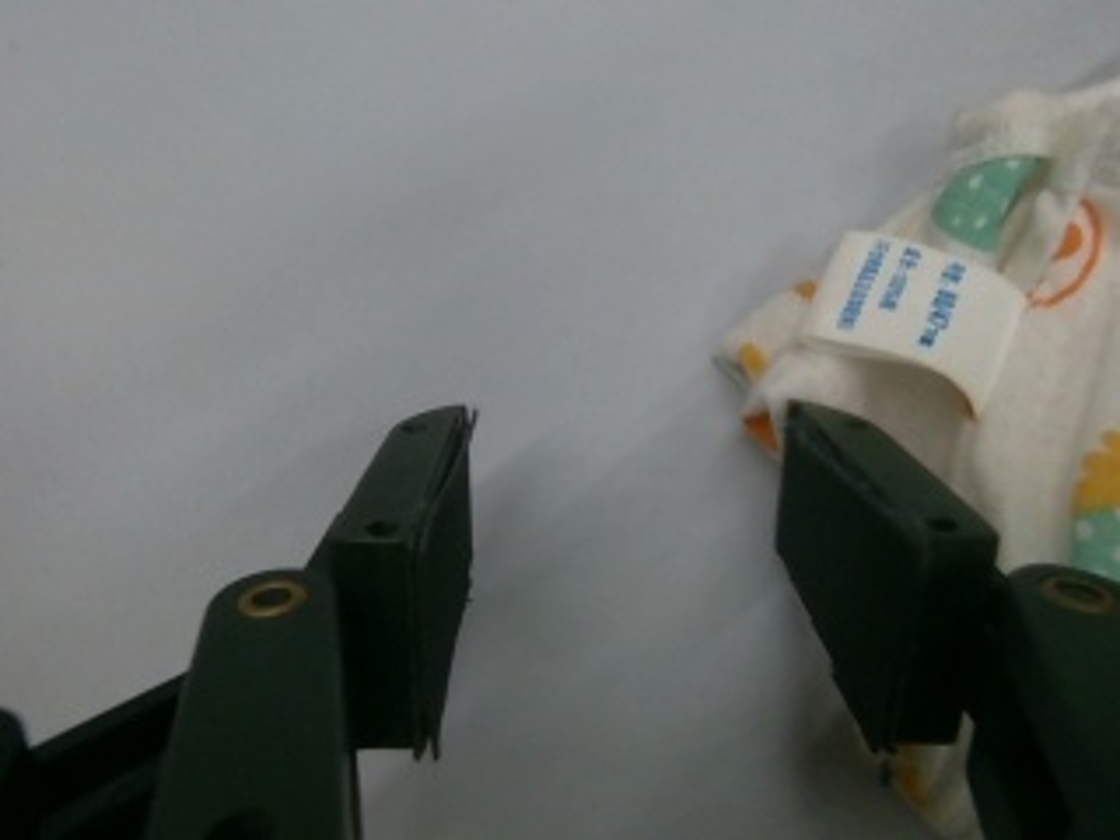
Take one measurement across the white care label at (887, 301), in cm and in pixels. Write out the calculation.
Physical span ≈ 2.7 cm
Opposite edges: (823, 276), (1005, 349)
Span in the image = sqrt((1005 - 823)^2 + (349 - 276)^2) = 196 px
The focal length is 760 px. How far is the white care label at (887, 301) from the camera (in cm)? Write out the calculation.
Distance = focal length * physical span / span in the image = 760 * 2.7 / 196 = 10.5 cm
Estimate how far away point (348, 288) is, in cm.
13.3
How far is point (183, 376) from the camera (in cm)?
12.8
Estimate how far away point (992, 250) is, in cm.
11.5
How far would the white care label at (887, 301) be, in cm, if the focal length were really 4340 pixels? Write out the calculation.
Distance = focal length * physical span / span in the image = 4340 * 2.7 / 196 = 59.8 cm
